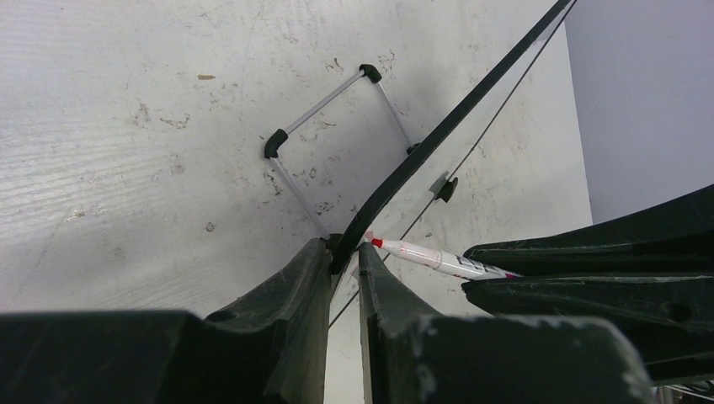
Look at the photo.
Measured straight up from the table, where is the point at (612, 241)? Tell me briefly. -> The point at (612, 241) is 8.5 inches above the table.
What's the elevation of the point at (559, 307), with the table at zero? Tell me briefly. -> The point at (559, 307) is 7.9 inches above the table.
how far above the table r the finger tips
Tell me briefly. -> The fingertips are 6.0 inches off the table.
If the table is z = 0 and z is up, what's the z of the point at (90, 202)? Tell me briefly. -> The point at (90, 202) is 0.0 inches above the table.
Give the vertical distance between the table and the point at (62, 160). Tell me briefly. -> Relative to the table, the height of the point at (62, 160) is 0.0 inches.
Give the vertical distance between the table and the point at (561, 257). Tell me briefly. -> Measured up from the table, the point at (561, 257) is at 7.8 inches.
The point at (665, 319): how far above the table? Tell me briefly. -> The point at (665, 319) is 9.3 inches above the table.
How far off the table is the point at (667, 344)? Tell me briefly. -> Measured up from the table, the point at (667, 344) is at 9.2 inches.
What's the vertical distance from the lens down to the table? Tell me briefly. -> The lens's height over the table is 10.7 inches.
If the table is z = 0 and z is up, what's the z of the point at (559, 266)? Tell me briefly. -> The point at (559, 266) is 7.7 inches above the table.
